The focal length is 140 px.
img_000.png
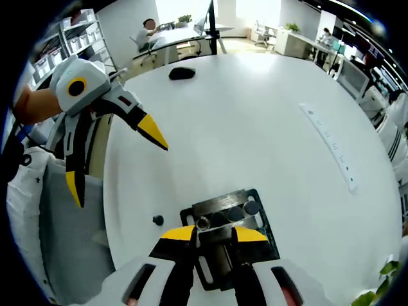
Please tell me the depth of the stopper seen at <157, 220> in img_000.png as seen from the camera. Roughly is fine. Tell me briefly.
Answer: 20 cm, roughly.
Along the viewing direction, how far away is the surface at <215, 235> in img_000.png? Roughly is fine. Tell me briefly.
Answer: 15 cm from the camera.
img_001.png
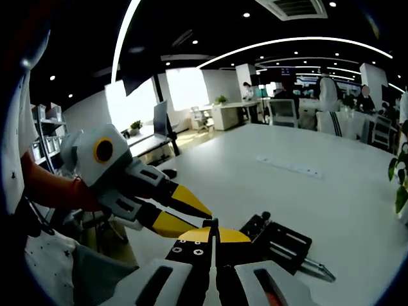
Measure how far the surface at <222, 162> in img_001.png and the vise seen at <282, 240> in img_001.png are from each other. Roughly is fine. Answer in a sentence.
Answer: They're about 46 cm apart.
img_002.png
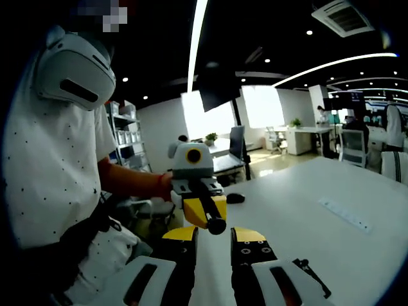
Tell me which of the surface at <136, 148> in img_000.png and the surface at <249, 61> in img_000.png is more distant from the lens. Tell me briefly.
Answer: The surface at <249, 61> in img_000.png, I'd say.
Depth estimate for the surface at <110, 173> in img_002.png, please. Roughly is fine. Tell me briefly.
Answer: Around 33 cm.
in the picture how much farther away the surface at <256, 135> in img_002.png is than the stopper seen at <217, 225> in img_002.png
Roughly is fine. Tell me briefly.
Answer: About 459 cm further away.
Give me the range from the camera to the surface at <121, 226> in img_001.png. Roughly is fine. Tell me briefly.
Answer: Looks like 124 cm.
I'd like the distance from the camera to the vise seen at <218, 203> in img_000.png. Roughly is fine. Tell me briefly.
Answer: Close to 18 cm.
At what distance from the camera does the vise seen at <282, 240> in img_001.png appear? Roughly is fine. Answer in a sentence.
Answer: The camera is 19 cm from the vise seen at <282, 240> in img_001.png.
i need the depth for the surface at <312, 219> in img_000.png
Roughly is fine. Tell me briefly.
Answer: Maybe 17 cm.
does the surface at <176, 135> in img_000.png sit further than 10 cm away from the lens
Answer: Yes.
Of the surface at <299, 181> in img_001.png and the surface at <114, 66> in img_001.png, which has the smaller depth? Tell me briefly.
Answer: Closer: the surface at <299, 181> in img_001.png
